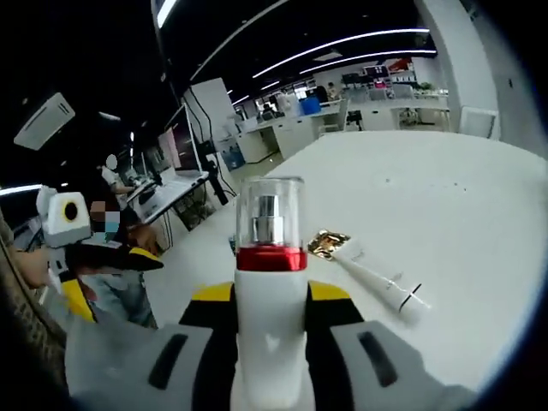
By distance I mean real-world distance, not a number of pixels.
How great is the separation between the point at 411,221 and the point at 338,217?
6.20 inches

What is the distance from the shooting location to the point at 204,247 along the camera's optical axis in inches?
17.56

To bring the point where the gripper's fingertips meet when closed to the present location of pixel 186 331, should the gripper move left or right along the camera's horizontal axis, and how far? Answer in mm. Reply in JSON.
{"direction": "left", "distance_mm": 46}

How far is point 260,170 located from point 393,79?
439.0 cm

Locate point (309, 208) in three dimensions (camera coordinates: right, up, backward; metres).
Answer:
(0.089, -0.010, -0.431)

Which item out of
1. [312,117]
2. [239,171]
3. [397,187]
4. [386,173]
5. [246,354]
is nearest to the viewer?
[246,354]

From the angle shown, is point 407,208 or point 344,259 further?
point 407,208

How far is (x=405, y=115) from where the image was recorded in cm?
304.0

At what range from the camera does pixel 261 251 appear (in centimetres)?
8.7

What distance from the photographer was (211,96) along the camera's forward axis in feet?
12.763

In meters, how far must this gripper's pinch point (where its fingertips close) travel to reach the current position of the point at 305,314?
0.044

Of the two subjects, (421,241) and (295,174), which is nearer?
(421,241)

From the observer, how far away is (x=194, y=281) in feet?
1.118

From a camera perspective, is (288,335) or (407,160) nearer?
(288,335)

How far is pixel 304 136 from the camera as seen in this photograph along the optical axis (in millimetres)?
2598

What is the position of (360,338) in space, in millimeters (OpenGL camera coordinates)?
(33, -50, -47)

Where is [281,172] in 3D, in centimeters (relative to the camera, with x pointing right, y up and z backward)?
(3.4, 12.6, -70.8)

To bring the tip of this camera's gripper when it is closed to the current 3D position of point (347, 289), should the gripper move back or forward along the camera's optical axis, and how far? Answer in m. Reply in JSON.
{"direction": "forward", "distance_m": 0.093}

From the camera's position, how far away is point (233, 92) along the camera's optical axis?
15.644 ft

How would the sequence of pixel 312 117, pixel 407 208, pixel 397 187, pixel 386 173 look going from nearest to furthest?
pixel 407 208 < pixel 397 187 < pixel 386 173 < pixel 312 117

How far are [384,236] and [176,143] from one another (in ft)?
2.423

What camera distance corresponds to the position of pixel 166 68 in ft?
0.909

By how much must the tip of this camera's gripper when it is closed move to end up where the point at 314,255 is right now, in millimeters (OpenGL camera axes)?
(62, -35, -173)

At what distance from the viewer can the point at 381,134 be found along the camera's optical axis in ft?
2.462

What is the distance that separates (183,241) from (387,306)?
54.5 cm

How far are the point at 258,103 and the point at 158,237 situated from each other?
4999 millimetres

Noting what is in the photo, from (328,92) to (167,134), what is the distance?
17.796 ft
